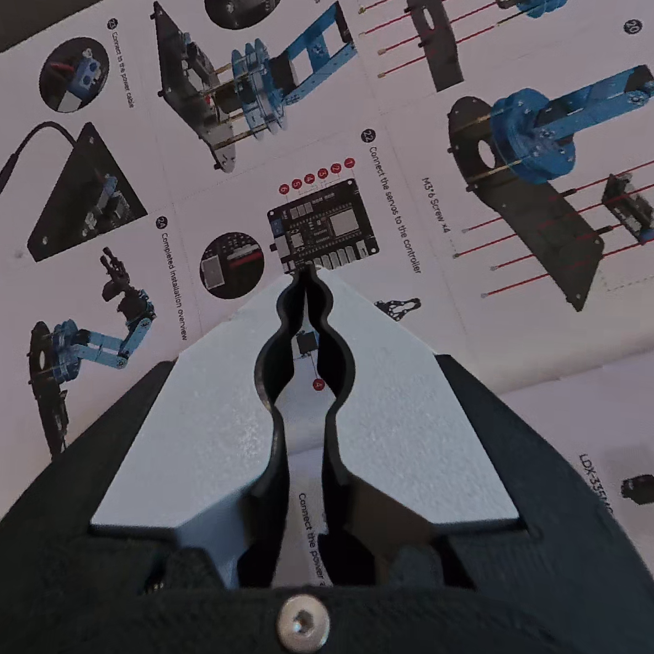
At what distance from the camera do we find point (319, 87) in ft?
0.527

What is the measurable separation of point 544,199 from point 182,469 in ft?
0.421

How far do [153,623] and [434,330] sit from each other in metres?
0.105

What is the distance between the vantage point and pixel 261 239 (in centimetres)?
15.9

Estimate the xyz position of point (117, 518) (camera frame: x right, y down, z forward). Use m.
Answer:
(-0.031, 0.028, 0.065)

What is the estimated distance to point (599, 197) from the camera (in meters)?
0.133

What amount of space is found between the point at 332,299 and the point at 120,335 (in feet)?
0.311

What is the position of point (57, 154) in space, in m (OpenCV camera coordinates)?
(-0.115, -0.073, 0.182)

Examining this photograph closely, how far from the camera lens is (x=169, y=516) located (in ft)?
0.215

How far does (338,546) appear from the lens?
14.0cm

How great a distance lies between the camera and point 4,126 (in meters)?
0.191

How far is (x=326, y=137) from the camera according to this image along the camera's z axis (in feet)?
0.518

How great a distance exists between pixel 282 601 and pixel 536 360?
10.3cm

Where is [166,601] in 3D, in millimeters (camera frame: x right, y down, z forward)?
(-19, 32, 52)

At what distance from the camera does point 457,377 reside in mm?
93

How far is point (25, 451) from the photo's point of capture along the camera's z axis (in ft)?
0.554

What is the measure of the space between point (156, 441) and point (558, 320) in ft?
0.352
